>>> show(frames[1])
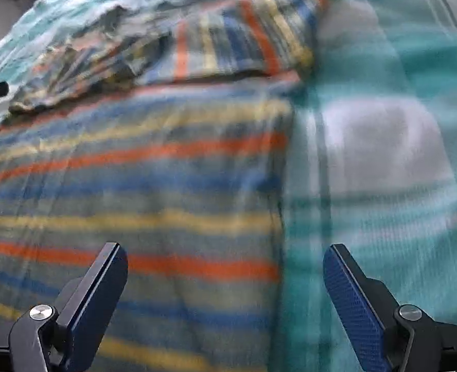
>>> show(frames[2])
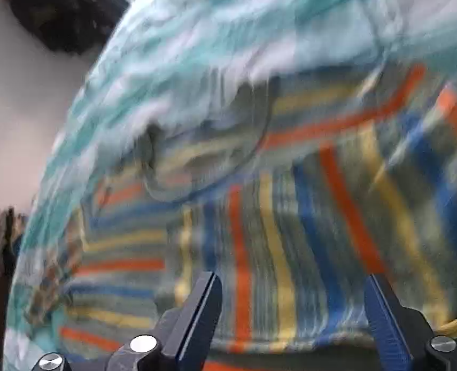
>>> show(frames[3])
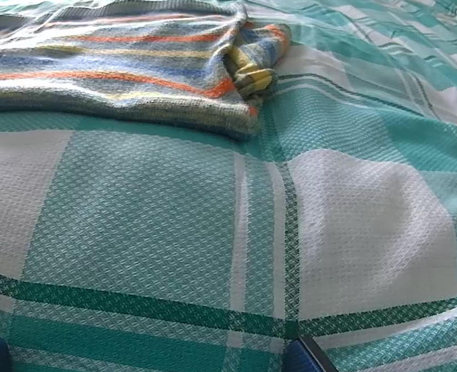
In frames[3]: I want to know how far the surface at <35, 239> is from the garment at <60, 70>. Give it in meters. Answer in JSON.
{"value_m": 0.135}
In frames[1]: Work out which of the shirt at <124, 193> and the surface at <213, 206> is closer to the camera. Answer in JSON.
{"value": "surface at <213, 206>"}
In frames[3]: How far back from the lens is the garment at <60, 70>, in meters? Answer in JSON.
{"value_m": 0.195}
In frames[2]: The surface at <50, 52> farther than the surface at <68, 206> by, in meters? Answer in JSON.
{"value_m": 1.682}
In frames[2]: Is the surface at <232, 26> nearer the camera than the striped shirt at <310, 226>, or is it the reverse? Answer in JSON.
{"value": "striped shirt at <310, 226>"}
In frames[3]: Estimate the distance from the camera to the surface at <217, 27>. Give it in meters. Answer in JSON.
{"value_m": 0.266}
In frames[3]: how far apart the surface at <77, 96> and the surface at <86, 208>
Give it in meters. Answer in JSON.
{"value_m": 0.077}
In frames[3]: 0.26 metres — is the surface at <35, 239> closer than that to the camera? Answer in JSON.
{"value": true}
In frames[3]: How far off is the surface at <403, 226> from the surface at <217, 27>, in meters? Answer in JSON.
{"value_m": 0.214}
